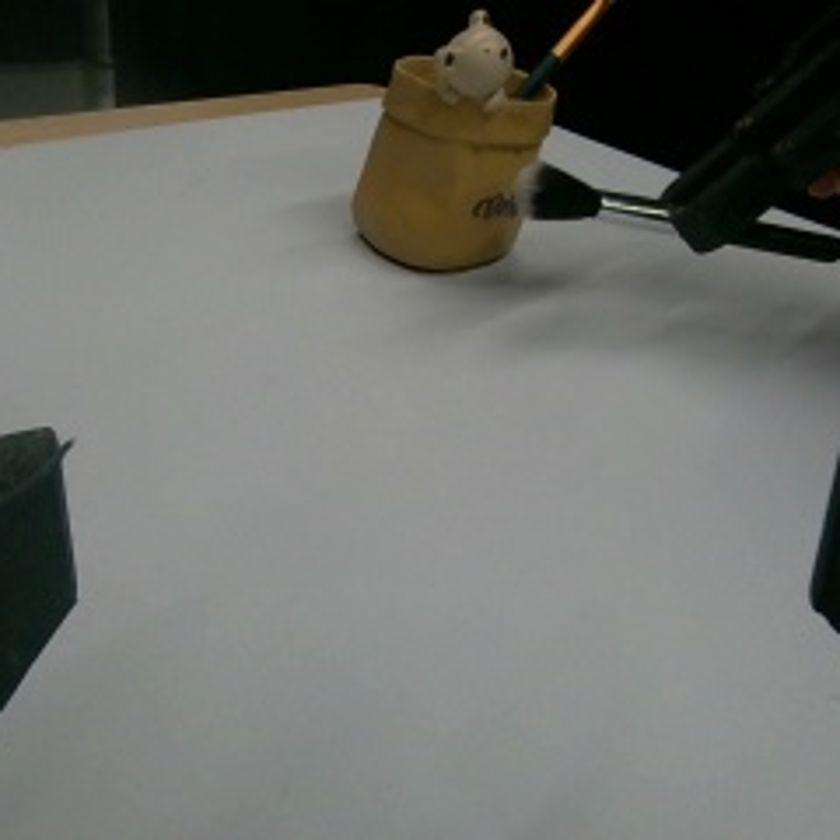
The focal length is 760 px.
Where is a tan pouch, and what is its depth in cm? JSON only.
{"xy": [439, 218], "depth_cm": 33.2}
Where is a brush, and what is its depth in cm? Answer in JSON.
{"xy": [558, 197], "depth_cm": 31.0}
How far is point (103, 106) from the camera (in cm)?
168.7
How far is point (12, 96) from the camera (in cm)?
159.1
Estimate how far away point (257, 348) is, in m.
0.281
